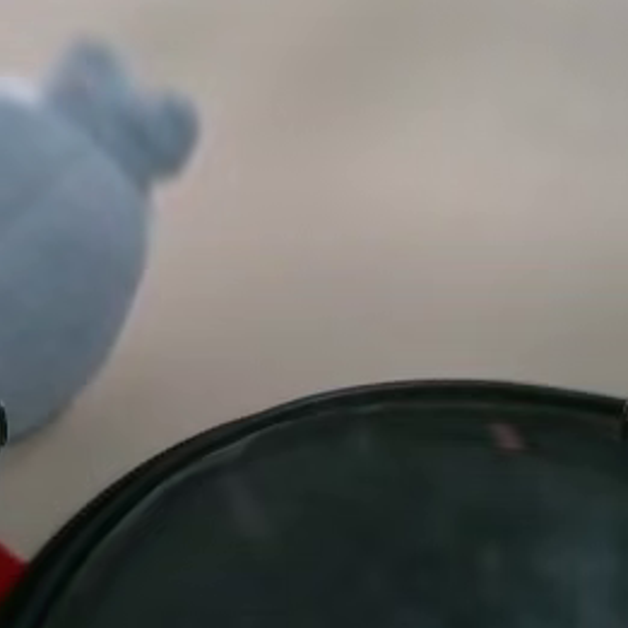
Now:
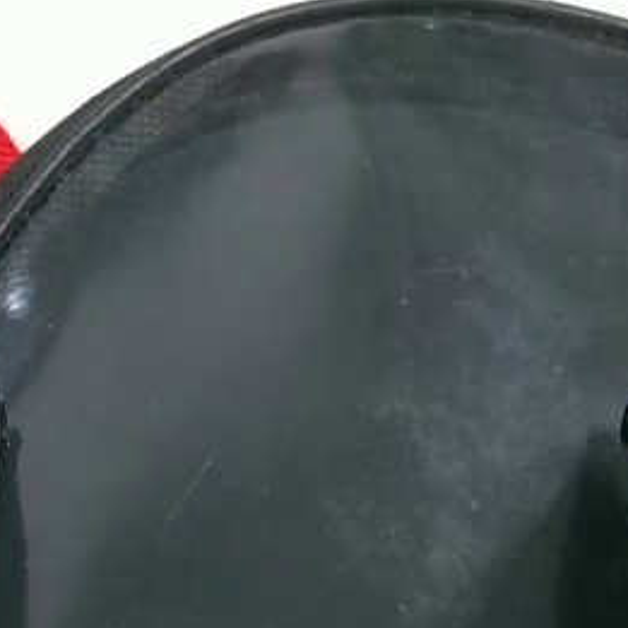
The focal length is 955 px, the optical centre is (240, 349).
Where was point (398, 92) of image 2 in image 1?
[265, 471]
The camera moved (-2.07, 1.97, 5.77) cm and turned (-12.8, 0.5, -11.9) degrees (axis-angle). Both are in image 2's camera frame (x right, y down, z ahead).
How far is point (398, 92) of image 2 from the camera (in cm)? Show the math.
Same point in image 1: (265, 471)
Lens distortion: small
Without the rotation = (265, 471) rotated by (12.8, -0.5, 11.9) degrees = (253, 260)
Parallax in y = 260 - 92 = 168 px
Pixels from centre = 260 - 349 = -89 px
Depth = (focal length · move down - pixels from centre · move ahead) / parallax = (955 · 1.97 - (-89) · 5.77) / 168 = (1881.35 - (-513.53)) / 168 = 2394.88 / 168 = 14.3 cm
